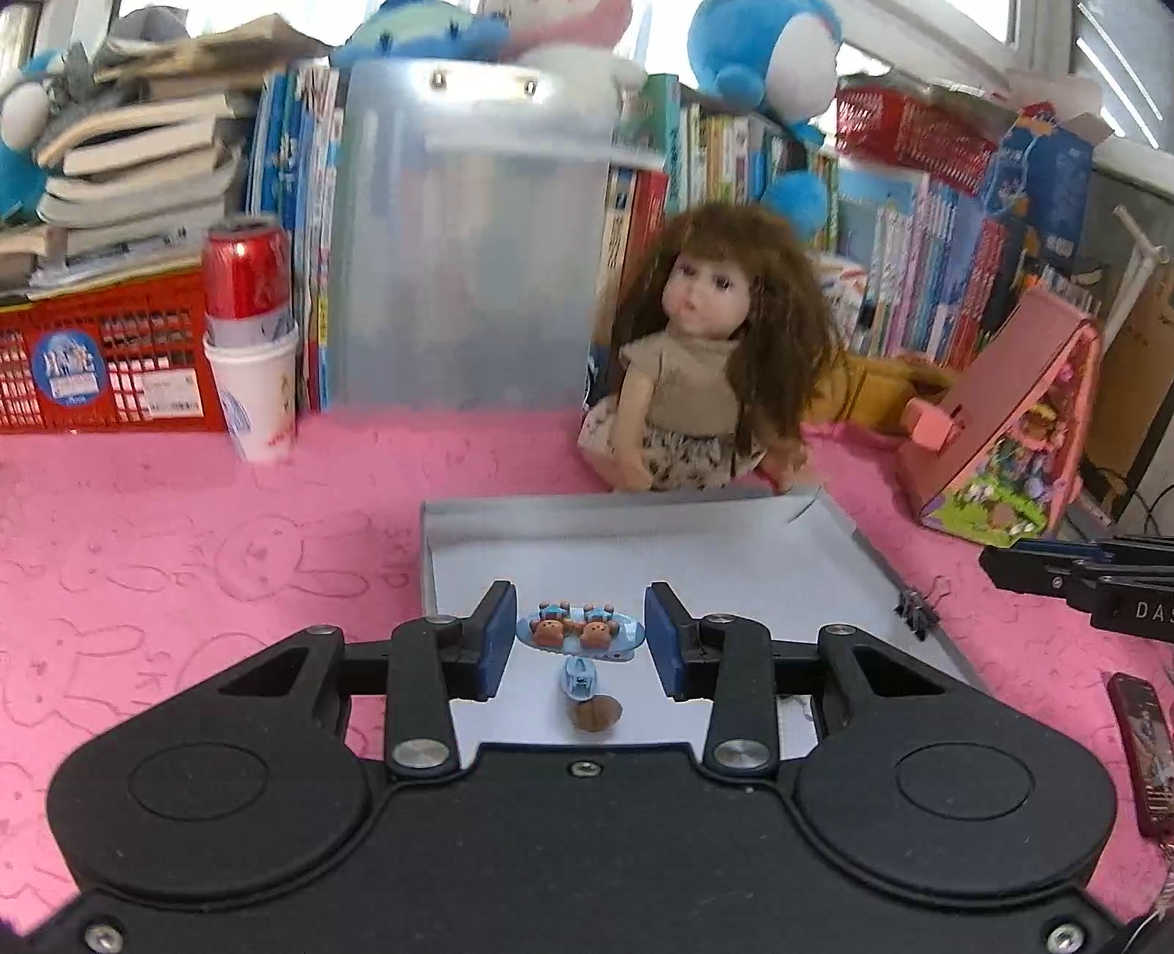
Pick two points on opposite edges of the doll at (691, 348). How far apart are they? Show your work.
Actual span ≈ 17.4 cm
Endpoints: (612, 326), (816, 384)
Span in the image = sqrt((816 - 612)^2 + (384 - 326)^2) = 212 px
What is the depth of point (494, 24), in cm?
35.1
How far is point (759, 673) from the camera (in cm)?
8.0
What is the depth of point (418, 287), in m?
0.425
